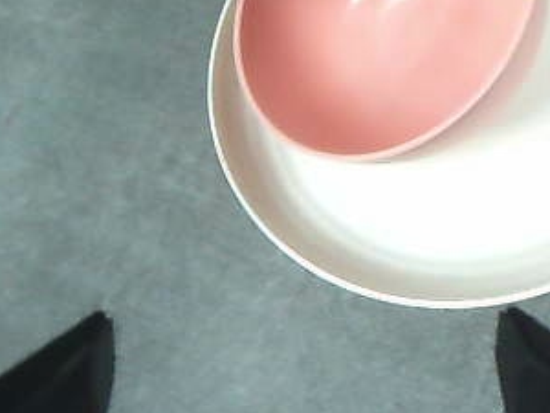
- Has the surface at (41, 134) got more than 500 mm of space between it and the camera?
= No.
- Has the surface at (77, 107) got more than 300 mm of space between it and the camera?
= Yes.
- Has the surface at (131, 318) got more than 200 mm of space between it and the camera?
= Yes.
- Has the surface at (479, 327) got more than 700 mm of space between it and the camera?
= No.
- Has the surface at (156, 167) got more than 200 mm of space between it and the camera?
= Yes.
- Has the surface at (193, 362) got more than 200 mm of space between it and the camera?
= Yes.
